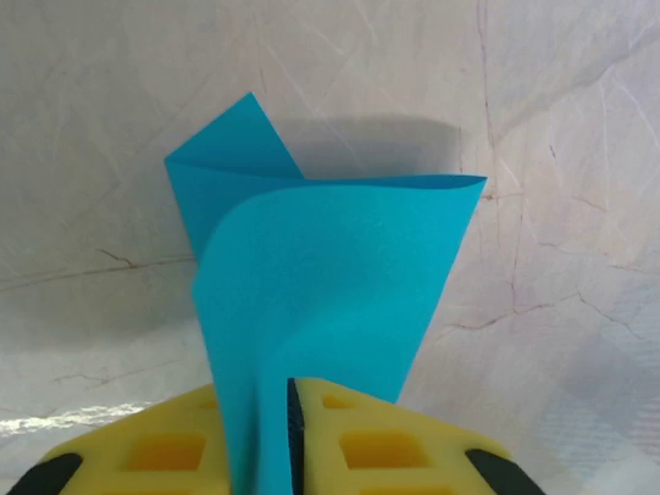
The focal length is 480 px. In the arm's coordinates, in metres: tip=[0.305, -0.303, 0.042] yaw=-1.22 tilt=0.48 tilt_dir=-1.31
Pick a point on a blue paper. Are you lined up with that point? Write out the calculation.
Blue paper: at (321, 276)
Spot straight below the gripper: (224, 328)
Offset right in the picture ≈ 0.025 m
Offset up in the picture ≈ 0.009 m
Picture right, in the arm's axes = (cos(yaw), sin(yaw)) = (cos(-1.22), sin(-1.22)) = (0.344, -0.939)
Picture up, in the arm's axes = (-sin(yaw), cos(yaw)) = (0.939, 0.344)
Move = offset right × picture right + offset up × picture up = 0.025 × (0.344, -0.939) + 0.009 × (0.939, 0.344) = (0.017, -0.020) m
Target = tip + move = (0.305, -0.303) + (0.017, -0.020) = (0.322, -0.323) m
Distance to move = √(0.017² + (-0.020)²) = 0.026 m
Lined up (within 0.02 m)? 0.026 ≥ 0.02, so no
